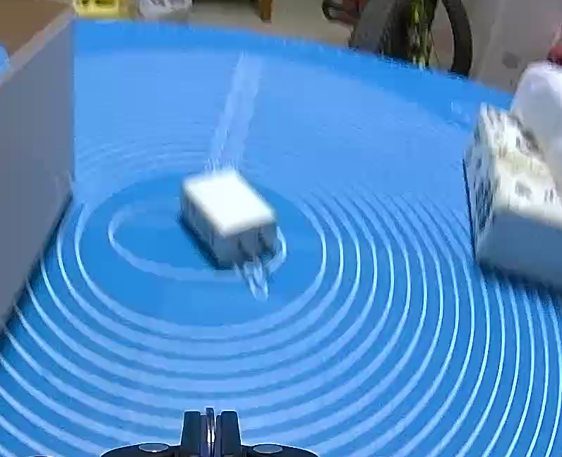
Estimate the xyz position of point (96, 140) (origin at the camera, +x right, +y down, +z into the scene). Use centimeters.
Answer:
(-12.8, -6.4, 35.4)

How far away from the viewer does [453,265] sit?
0.312 m

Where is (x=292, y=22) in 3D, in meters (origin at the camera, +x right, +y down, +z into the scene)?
(0.066, -0.838, 2.043)

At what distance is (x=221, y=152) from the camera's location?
362 millimetres

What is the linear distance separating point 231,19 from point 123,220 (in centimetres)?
188.4

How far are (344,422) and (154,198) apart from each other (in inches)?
6.91

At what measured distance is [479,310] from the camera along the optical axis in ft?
0.936

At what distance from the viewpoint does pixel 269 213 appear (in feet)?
0.920

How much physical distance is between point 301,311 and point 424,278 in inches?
3.23

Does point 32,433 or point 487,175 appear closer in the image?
point 32,433

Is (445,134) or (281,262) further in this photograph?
(445,134)

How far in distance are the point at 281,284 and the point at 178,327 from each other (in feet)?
0.199

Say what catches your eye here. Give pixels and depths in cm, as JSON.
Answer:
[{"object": "blue mat", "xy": [356, 360], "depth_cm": 24.4}, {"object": "white charger", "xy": [229, 215], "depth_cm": 27.3}, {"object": "tissue box", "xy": [539, 205], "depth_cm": 28.6}]

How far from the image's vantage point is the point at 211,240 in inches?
10.81

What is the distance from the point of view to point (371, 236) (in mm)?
318

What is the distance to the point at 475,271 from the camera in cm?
31.1

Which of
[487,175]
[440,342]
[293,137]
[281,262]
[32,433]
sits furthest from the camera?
[293,137]

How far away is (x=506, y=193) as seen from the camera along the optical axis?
292 mm
